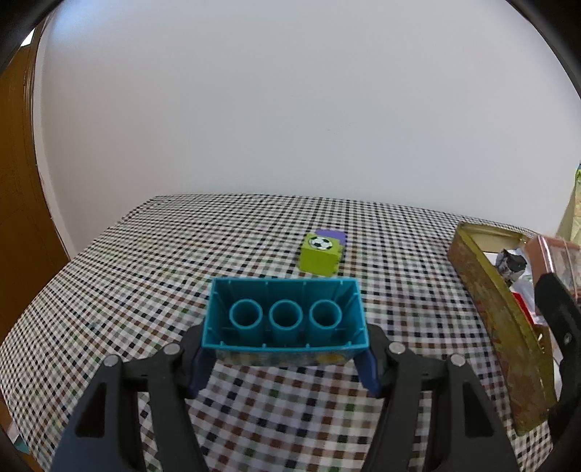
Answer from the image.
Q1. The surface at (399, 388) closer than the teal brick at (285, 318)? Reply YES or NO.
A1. YES

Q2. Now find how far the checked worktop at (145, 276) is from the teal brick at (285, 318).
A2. Around 22.1 centimetres

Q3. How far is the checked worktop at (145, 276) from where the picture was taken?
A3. Around 23.6 centimetres

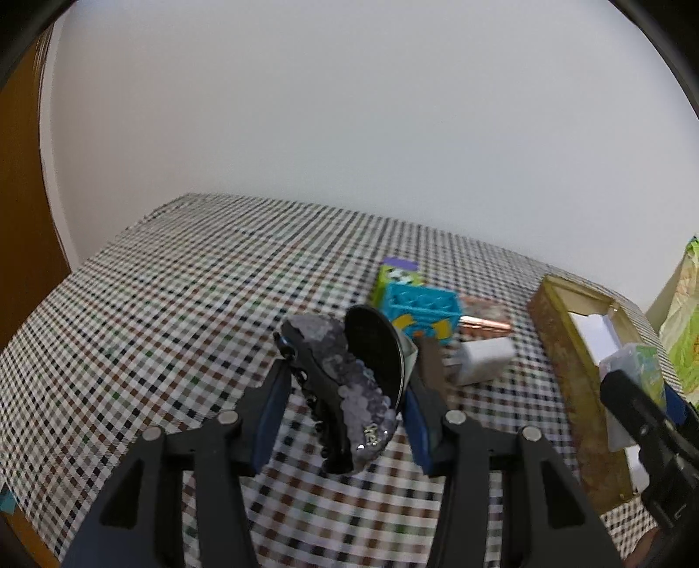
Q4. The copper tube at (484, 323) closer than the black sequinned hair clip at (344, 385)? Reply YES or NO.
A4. NO

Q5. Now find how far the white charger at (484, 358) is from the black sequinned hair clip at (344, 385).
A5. Around 12.6 centimetres

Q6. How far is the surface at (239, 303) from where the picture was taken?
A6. Around 23.5 centimetres

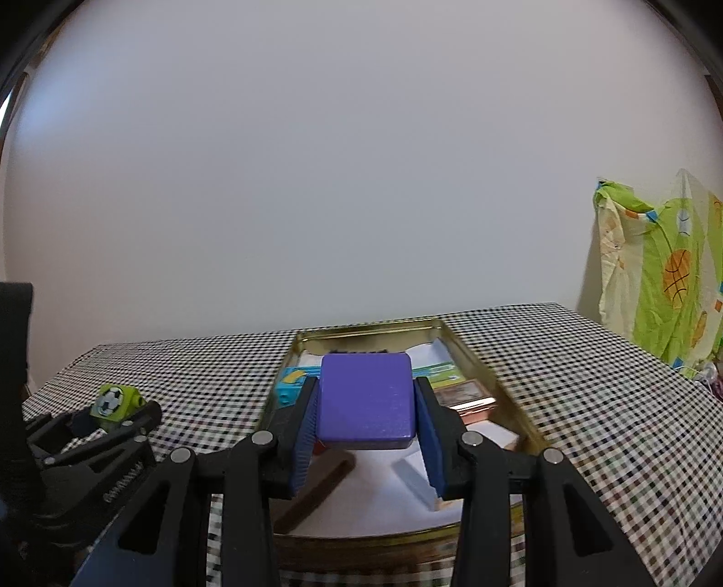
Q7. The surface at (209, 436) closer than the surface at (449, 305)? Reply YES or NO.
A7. YES

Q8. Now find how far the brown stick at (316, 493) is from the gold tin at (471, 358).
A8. Around 18.7 centimetres

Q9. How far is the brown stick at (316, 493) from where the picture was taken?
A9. Around 15.7 centimetres

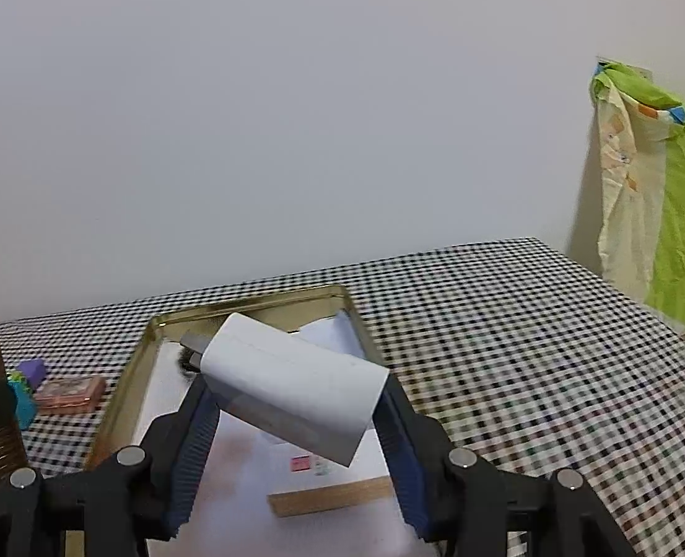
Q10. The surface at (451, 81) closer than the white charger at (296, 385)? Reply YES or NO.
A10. NO

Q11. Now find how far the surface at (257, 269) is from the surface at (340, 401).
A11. Around 44.3 centimetres

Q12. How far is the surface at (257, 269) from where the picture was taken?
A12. Around 52.4 centimetres

